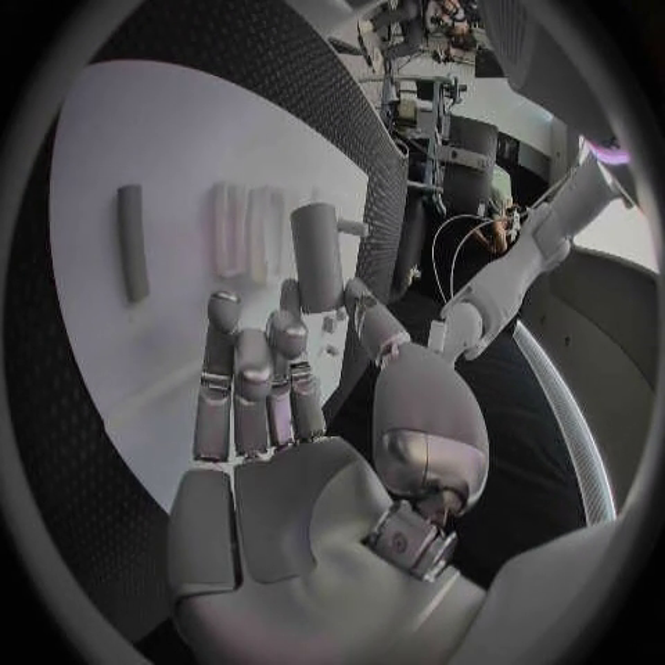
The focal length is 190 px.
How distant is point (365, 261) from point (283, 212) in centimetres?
26.1

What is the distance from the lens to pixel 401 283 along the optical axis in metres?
1.25

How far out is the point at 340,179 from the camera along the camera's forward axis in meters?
0.22

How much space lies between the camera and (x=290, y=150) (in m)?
0.14

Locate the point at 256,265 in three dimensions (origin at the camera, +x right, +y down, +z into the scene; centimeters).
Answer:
(-6.4, -4.7, 15.5)

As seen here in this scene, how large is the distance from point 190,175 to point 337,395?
1.574 ft

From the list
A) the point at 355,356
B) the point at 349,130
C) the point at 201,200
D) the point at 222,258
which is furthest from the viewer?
the point at 355,356

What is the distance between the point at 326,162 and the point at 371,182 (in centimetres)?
17.2

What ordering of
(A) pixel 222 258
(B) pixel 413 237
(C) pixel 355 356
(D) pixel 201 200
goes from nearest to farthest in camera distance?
(D) pixel 201 200 → (A) pixel 222 258 → (C) pixel 355 356 → (B) pixel 413 237

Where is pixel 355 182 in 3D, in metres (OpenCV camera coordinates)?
(0.043, -0.192, 0.260)

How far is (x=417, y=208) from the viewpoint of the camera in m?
1.09

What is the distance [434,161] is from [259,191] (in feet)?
4.09

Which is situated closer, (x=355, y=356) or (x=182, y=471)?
(x=182, y=471)

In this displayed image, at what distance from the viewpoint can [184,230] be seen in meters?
0.09

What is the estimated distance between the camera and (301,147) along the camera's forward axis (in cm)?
15.1

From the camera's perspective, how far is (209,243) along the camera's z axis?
113mm

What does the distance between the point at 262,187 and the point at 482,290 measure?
395 mm

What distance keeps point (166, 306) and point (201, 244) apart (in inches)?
1.68

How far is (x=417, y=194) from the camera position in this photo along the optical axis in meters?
1.04

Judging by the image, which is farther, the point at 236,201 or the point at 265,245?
the point at 265,245

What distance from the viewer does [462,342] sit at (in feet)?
0.93

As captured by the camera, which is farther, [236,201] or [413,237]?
[413,237]

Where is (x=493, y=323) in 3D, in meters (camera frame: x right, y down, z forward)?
(0.315, -0.012, 0.271)
